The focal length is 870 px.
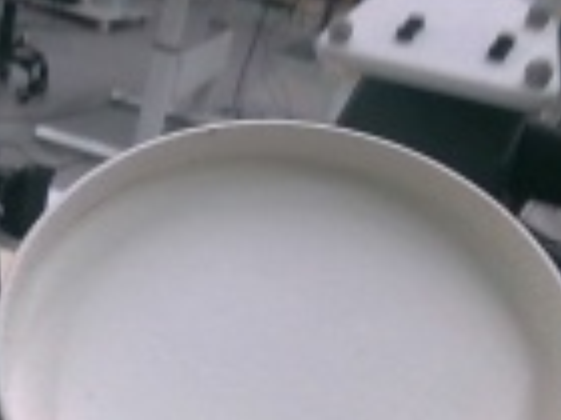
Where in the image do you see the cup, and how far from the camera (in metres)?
[294,398], 0.088 metres

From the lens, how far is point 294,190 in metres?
0.10

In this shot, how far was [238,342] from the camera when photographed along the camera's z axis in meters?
0.09

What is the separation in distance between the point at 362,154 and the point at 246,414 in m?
0.03

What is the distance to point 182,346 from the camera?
9.0cm

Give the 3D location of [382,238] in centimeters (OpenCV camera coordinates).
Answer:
(1.1, 0.3, 10.1)

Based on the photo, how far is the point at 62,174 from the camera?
2572 millimetres

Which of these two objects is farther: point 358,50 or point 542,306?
point 358,50

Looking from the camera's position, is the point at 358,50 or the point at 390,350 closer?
the point at 390,350

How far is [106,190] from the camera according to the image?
0.312ft

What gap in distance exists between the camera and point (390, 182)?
10.3cm

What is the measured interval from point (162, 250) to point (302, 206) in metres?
0.02

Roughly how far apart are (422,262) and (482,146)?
0.11 metres

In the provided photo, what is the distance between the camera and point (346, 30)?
0.21m

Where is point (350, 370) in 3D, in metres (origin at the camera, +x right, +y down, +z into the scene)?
(0.007, 0.017, 0.091)

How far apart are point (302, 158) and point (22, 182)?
1984 mm

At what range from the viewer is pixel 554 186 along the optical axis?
208 mm
